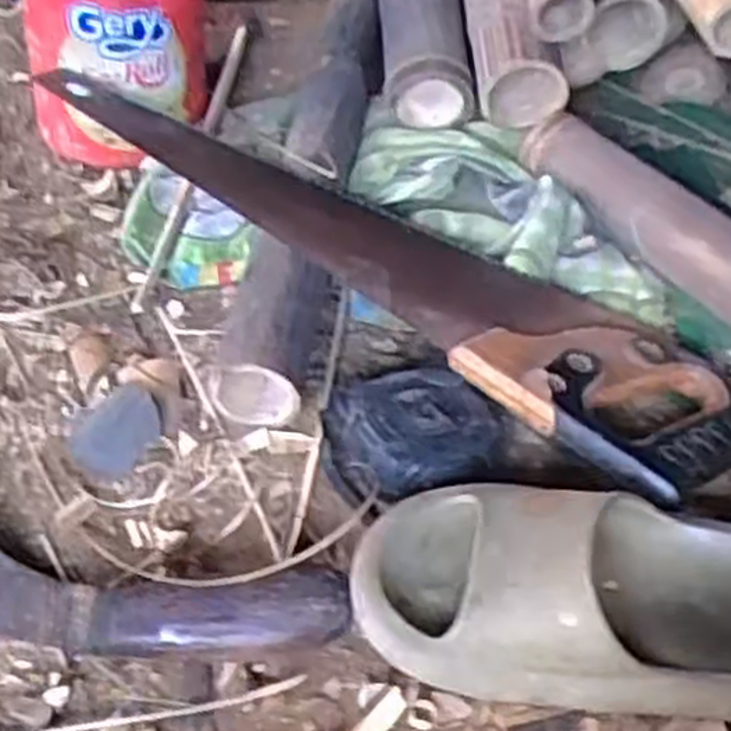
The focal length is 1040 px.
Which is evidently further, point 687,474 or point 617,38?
point 617,38

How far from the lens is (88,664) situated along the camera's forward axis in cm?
49.8

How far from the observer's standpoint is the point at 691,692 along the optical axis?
46.9 cm

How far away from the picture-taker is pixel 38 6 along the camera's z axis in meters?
0.68

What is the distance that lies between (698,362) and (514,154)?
206 millimetres

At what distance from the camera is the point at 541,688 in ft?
1.56

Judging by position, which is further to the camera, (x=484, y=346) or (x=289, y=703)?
(x=484, y=346)

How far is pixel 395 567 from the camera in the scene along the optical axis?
20.11 inches

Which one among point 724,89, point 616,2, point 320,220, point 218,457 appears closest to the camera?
point 218,457

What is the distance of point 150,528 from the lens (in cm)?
55.1

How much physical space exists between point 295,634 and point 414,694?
62 mm

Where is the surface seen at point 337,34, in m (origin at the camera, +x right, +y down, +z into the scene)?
(-0.023, -0.271, 0.845)

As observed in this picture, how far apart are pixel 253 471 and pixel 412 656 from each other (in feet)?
0.49

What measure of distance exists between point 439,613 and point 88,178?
0.42m

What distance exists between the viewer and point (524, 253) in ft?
2.20

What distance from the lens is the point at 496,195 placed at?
713 millimetres

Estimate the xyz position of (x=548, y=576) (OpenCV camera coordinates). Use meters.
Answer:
(0.082, 0.095, 0.473)

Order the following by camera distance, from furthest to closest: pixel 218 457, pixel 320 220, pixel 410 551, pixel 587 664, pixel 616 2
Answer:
pixel 616 2 → pixel 320 220 → pixel 218 457 → pixel 410 551 → pixel 587 664

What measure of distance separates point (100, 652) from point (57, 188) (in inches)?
14.59

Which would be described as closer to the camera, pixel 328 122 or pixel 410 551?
pixel 410 551

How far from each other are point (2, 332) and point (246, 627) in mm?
263

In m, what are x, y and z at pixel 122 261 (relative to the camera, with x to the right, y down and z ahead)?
(-0.161, -0.069, 0.677)

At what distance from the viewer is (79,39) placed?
0.69 metres
